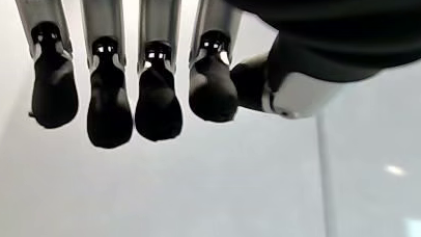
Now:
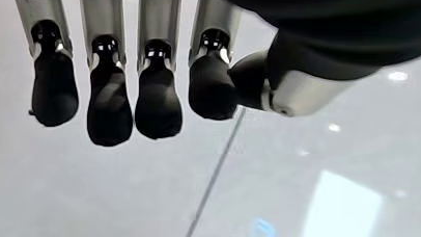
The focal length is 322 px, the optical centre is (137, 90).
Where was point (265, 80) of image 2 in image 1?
on the gripper
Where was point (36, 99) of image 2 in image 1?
on the gripper
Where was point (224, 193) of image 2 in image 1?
out of view
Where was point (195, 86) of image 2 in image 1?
on the gripper
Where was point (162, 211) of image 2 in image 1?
out of view
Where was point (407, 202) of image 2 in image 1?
out of view
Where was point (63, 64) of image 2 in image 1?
on the gripper
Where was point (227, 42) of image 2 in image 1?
on the gripper
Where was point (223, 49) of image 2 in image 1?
on the gripper
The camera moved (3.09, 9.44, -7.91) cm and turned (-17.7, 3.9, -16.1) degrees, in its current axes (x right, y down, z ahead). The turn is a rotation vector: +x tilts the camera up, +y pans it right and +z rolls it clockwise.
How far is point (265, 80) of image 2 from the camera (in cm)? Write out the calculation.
Match in image 1: it moves with the camera, so can't triangulate
Estimated depth: about 8.5 cm
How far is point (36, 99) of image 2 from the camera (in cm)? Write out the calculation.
Match in image 1: it moves with the camera, so can't triangulate
Estimated depth: about 10.0 cm
